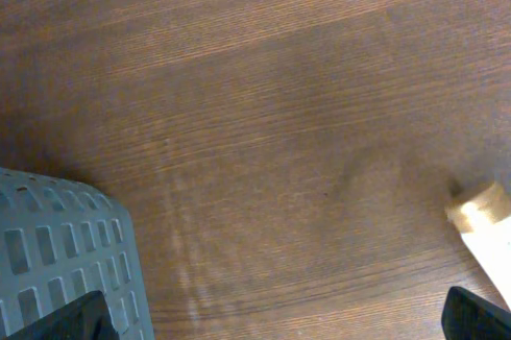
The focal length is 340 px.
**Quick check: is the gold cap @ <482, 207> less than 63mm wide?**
yes

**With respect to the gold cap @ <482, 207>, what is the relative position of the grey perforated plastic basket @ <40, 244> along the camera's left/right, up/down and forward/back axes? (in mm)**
left: 327mm / down: 20mm / back: 76mm

